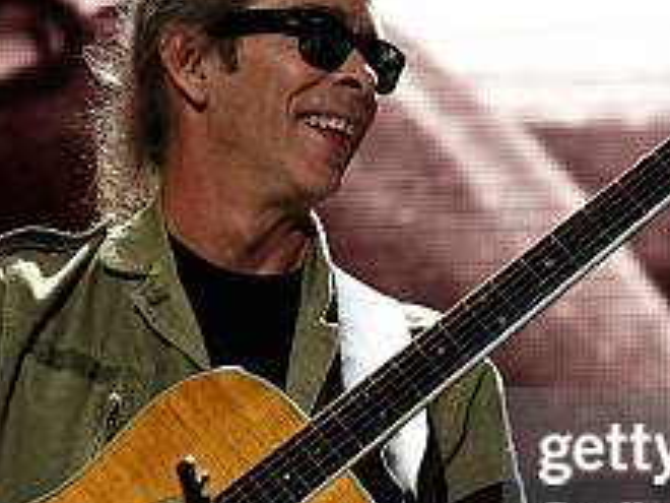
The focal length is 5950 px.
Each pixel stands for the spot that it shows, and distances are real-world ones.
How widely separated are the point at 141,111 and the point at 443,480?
0.97 m

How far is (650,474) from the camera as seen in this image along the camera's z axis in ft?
33.3

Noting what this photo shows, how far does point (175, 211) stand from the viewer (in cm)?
884

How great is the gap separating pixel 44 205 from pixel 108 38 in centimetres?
32

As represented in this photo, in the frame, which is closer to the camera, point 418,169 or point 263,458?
point 263,458

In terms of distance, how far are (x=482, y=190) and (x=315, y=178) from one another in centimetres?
181

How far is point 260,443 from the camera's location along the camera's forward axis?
815cm

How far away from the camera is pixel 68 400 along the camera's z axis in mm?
8538

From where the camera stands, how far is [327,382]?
27.6 ft

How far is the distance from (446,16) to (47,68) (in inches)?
30.5

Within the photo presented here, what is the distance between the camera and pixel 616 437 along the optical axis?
1018 cm

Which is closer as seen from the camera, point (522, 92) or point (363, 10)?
point (363, 10)

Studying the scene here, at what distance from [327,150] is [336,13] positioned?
0.20 meters

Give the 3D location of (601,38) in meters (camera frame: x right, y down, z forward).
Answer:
(0.46, -0.37, 10.27)

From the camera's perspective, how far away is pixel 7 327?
8648mm

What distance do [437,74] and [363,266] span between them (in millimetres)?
360

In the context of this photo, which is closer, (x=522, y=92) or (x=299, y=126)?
(x=299, y=126)

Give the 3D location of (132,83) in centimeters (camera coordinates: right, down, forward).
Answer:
(-31, -26, 917)

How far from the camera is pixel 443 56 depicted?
10.3 metres

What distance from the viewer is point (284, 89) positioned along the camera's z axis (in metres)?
8.62

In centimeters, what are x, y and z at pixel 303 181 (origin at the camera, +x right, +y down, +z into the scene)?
(-5, -10, 854)
